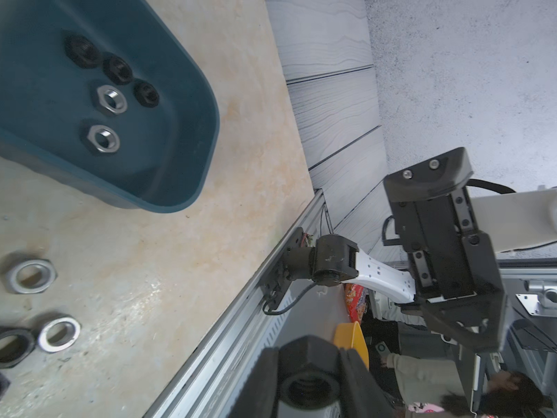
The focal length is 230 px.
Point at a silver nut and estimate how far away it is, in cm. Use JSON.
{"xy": [33, 275], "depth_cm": 17.7}
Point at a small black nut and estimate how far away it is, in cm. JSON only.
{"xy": [146, 94], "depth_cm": 25.4}
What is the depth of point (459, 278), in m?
0.206
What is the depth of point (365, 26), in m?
0.553
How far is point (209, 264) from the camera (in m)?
0.331
